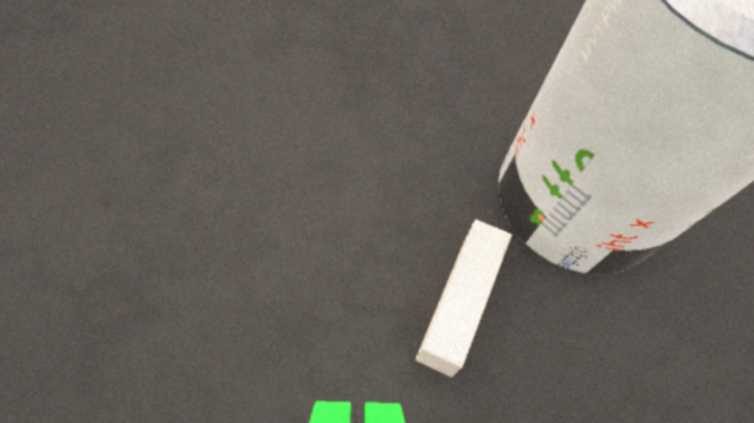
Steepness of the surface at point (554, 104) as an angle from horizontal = 90°
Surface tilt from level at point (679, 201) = 90°
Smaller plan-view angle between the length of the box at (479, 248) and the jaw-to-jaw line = 66°
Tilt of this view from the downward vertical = 26°
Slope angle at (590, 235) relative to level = 90°
